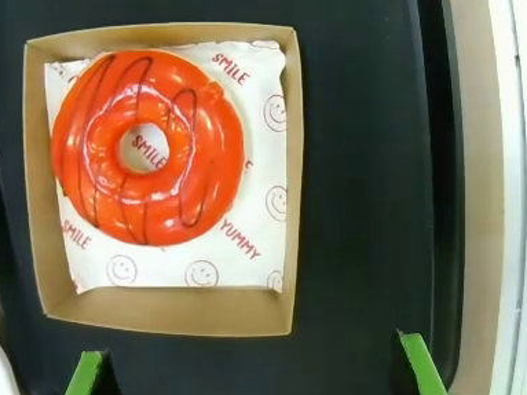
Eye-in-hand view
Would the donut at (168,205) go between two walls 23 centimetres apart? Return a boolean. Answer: true
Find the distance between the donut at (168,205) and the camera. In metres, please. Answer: 0.24 metres
